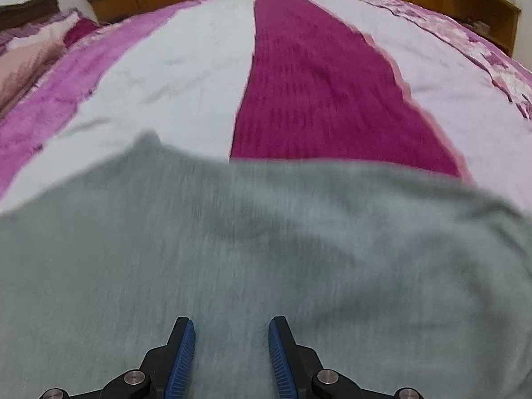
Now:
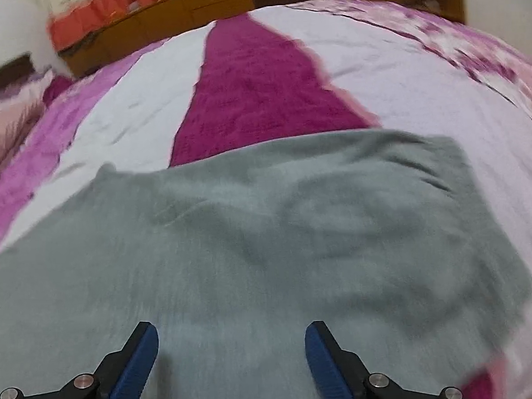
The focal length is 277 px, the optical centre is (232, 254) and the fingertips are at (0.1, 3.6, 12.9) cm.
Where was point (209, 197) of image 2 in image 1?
[300, 220]
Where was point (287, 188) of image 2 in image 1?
[397, 236]
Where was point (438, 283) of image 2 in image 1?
[505, 371]
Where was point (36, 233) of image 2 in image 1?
[48, 203]
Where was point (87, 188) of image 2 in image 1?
[120, 160]
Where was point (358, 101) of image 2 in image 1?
[444, 130]
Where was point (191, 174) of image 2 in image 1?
[274, 180]
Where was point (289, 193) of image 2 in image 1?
[399, 243]
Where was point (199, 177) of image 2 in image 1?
[286, 188]
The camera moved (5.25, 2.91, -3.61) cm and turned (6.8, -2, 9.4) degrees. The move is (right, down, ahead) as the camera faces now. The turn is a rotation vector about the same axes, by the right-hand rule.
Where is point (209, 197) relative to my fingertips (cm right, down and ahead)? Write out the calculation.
Same point in image 1: (300, 220)
Lens distortion: small
Corrected for the turn = (300, 220) rotated by (-6.8, 2, -9.4) degrees = (306, 241)
Parallax in x = 306 − 209 = 97 px
Pixels from centre = 306 − 232 = 74 px
Depth = (focal length × move right − pixels from centre × move ahead) / parallax = (277 × 5.25 − 74 × (-3.61)) / 97 = (1454.25 − (-267.14)) / 97 = 1721.39 / 97 = 17.7 cm
Right of the camera = (x − centre x) × depth / focal length = (209 − 232) × 17.7 / 277 = -1.5 cm
Down from the camera = (y − centre y) × depth / focal length = (197 − 254) × 17.7 / 277 = -3.6 cm
Offset = (right, down, depth) − fingertips = (-1.5, -3.6, 17.7) − (0.1, 3.6, 12.9) = (-1.6, -7.2, 4.8) cm
Is that point where the fingertips would close? no
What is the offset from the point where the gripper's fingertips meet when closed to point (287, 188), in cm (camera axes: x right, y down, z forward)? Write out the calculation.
Same point in image 1: (397, 236)
Lens distortion: too large to triangulate
Depth by eye ≈ 15.3 cm
Right of the camera ≈ 3.2 cm
Down from the camera ≈ -3.8 cm
Offset = (right, down, depth) − fingertips = (3.2, -3.8, 15.3) − (0.1, 3.6, 12.9) = (3.1, -7.4, 2.4) cm
Is that point where the fingertips would close? no
